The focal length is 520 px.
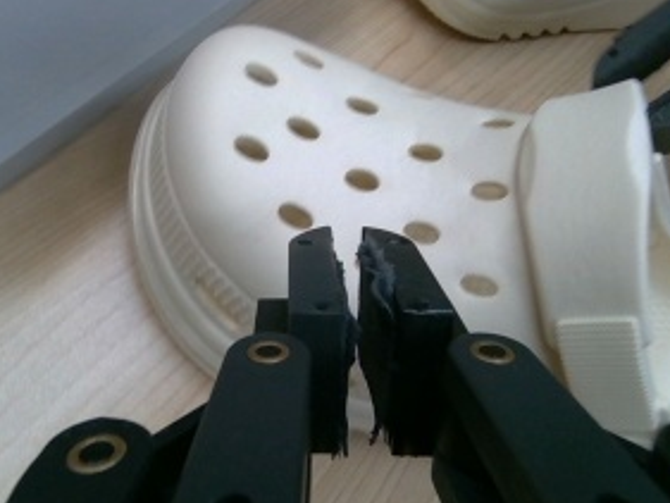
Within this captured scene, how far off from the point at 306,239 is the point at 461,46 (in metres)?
0.221

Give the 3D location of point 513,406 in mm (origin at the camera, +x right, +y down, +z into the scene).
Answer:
(21, 18, 63)

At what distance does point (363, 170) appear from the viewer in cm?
13.8

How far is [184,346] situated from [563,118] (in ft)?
0.424

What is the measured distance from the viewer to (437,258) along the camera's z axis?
11.9 cm

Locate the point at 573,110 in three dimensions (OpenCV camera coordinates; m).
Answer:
(0.056, -0.033, 0.128)

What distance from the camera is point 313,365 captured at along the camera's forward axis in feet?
0.260

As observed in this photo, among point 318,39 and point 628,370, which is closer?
point 628,370

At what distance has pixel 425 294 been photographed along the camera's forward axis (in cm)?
8.2

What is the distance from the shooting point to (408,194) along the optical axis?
133 millimetres

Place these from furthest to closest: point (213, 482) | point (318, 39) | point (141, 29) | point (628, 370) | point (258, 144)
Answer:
point (318, 39) → point (141, 29) → point (258, 144) → point (628, 370) → point (213, 482)

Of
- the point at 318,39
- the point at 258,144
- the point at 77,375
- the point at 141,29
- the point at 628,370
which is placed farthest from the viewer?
the point at 318,39

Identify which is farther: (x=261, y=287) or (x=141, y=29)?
(x=141, y=29)

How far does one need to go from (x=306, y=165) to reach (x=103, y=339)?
9.2 centimetres

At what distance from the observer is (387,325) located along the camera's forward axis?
0.082 m

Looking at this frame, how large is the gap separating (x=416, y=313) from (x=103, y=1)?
0.665 feet

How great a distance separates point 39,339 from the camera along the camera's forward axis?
15.9cm

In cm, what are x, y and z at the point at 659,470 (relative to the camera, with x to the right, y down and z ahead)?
(3.5, 2.4, 5.8)

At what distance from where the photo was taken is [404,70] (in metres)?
0.261

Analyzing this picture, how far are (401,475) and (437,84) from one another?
0.184m

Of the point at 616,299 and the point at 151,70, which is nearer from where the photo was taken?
the point at 616,299

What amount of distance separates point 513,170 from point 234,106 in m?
0.071

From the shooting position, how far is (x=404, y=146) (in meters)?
0.144
